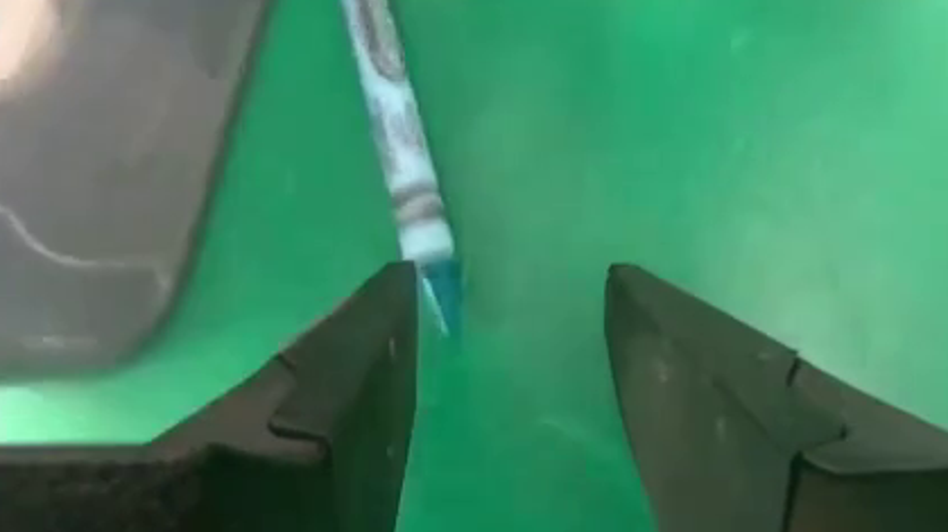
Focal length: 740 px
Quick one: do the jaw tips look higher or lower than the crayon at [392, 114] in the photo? lower
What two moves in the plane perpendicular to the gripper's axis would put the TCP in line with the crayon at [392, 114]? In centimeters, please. 2.0cm left and 2.1cm up
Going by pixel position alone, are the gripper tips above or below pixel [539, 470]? above
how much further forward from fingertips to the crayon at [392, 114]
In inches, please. 1.0in
